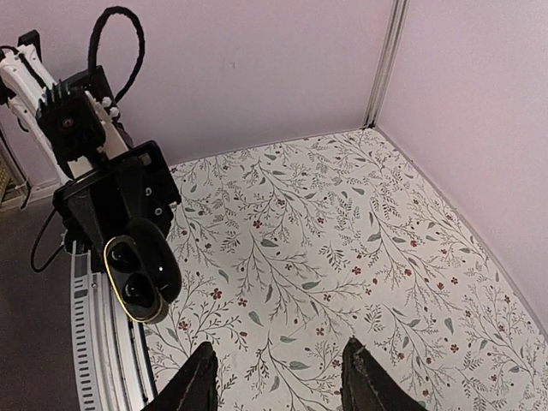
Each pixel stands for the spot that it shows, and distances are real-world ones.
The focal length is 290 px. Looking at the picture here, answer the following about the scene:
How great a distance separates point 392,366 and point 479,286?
0.882 feet

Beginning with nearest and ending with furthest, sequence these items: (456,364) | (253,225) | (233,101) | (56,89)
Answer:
(56,89) < (456,364) < (253,225) < (233,101)

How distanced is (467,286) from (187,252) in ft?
1.81

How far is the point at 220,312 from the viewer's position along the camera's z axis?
17.26 inches

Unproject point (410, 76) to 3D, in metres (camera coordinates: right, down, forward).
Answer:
(0.361, -0.339, 0.672)

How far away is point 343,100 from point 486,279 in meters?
0.61

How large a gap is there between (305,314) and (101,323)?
0.34 m

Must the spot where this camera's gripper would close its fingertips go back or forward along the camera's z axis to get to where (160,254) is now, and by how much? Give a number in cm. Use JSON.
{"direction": "forward", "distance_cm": 4.4}

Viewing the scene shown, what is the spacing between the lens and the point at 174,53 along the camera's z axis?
21.27 inches

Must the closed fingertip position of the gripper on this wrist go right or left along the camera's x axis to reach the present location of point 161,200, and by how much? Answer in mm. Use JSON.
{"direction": "left", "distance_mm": 94}

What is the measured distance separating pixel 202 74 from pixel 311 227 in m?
0.41

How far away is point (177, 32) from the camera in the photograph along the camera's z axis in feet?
1.67

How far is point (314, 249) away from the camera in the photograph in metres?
0.53

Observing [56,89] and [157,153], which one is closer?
[56,89]

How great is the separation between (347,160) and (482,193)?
0.35 meters

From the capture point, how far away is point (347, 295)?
1.541 feet

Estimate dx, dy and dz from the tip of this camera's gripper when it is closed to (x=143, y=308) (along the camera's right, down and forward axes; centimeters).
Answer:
(-6.9, 0.1, 3.9)

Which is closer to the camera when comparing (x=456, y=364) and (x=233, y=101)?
(x=456, y=364)

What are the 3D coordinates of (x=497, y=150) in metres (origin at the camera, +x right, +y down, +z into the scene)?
(0.475, -0.114, 0.494)

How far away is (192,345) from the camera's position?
39.7cm

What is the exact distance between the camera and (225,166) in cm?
67.3

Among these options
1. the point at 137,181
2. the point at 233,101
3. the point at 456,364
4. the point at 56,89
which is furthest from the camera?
the point at 233,101

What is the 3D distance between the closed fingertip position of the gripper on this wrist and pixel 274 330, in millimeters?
360

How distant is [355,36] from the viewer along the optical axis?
0.66 meters

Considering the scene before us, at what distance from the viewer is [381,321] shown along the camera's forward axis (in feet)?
1.44

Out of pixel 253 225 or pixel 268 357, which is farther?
pixel 253 225

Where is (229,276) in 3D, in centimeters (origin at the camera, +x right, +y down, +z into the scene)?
(-7.7, 12.5, 48.3)
